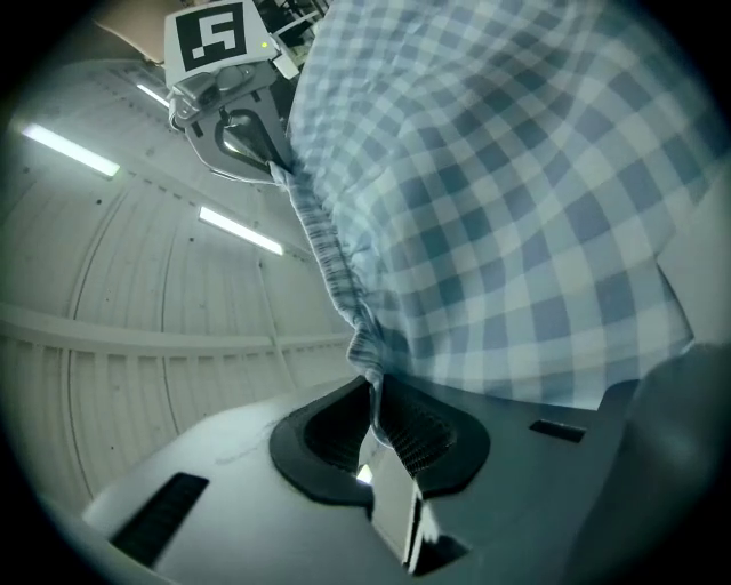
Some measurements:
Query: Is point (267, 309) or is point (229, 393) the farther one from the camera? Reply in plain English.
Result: Point (267, 309) is more distant.
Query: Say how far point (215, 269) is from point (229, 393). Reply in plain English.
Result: Approximately 4.5 ft.
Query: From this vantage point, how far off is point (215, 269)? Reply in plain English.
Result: The depth is 5.2 ft.
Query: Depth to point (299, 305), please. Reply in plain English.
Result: 8.9 ft or so.
